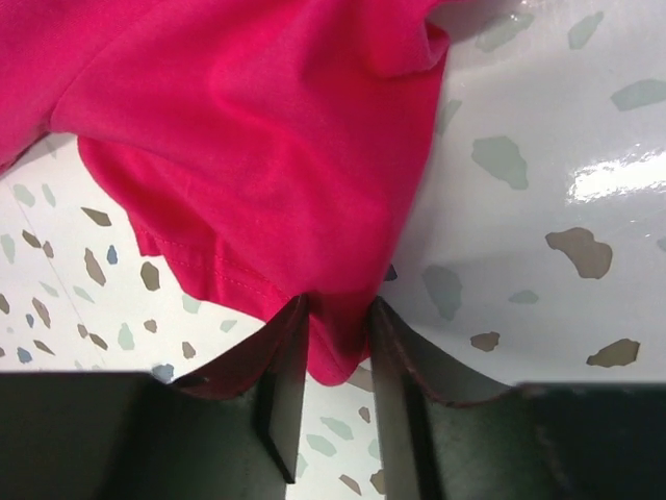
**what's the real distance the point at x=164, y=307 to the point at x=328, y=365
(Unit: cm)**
~9.3 cm.

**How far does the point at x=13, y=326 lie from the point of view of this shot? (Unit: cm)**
~27.0 cm.

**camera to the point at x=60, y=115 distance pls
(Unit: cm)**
~16.2 cm.

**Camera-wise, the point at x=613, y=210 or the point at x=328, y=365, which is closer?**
The point at x=613, y=210.

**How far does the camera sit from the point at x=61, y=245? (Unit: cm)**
~21.4 cm.

